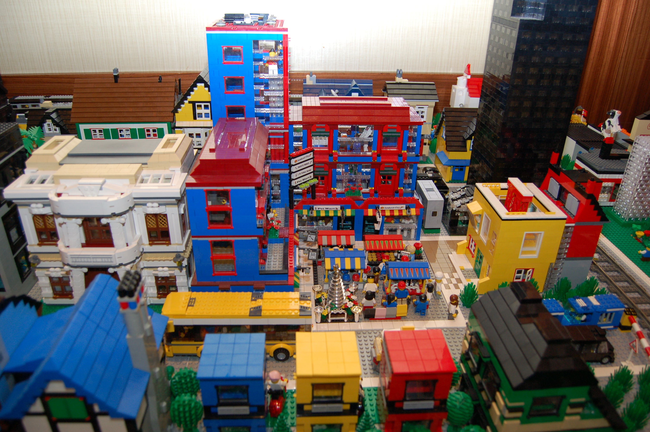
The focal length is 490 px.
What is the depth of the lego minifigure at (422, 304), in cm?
74.0
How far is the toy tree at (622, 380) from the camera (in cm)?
61.2
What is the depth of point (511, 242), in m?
0.753
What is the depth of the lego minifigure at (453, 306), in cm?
73.1
